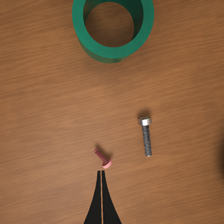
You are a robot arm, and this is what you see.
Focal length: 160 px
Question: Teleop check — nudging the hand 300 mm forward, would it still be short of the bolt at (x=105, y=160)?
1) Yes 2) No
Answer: 2

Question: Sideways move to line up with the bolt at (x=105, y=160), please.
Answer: 10 mm to the right.

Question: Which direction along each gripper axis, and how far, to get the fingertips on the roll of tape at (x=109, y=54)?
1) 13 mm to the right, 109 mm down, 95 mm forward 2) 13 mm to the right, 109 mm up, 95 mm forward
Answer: 2

